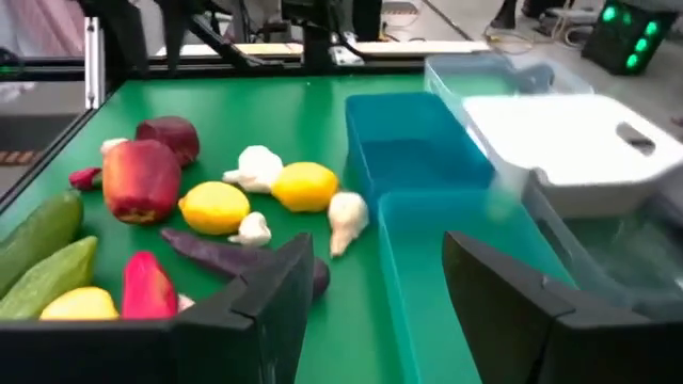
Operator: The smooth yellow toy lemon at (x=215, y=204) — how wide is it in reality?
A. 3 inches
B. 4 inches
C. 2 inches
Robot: A
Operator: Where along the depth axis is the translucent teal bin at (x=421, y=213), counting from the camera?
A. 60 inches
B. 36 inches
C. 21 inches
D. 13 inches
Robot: D
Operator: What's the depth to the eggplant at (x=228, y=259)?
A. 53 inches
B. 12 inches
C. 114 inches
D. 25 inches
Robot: B
